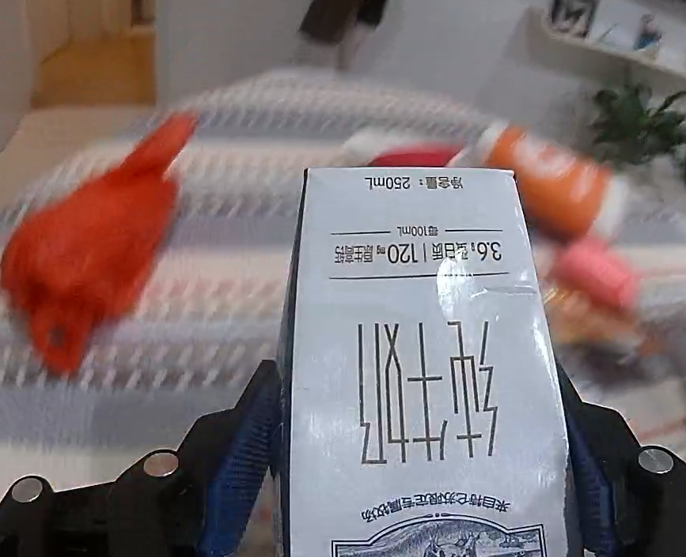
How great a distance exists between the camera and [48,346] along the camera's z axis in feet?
0.664

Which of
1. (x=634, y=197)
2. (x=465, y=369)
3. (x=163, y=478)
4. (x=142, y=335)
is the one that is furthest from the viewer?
(x=634, y=197)

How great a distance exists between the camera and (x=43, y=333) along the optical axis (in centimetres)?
20.0

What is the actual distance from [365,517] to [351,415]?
0.021 meters

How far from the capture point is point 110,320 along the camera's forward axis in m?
0.243

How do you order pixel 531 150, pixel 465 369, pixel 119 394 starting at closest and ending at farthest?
pixel 465 369, pixel 119 394, pixel 531 150

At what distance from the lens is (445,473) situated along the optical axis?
86 mm

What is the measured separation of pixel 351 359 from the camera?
0.327ft

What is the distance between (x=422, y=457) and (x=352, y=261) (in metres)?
0.047

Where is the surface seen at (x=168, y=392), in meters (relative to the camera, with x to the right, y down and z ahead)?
(-0.085, 0.055, 0.221)

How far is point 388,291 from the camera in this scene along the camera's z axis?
0.107 m

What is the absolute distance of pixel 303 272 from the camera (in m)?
0.111

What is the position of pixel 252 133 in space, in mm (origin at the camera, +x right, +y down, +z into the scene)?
(-78, -121, 395)

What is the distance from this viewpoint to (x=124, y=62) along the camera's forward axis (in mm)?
2401

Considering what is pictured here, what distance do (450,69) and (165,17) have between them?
1131 mm

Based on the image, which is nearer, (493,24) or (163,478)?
(163,478)

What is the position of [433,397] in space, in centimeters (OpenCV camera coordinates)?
(1.7, 2.4, 9.4)

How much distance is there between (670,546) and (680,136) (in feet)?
6.784

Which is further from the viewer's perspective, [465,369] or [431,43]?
[431,43]

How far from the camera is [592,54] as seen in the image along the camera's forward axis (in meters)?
1.696

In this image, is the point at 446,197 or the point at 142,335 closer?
the point at 446,197

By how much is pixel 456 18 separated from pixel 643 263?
1.600 m

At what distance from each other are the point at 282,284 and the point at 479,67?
178.1cm
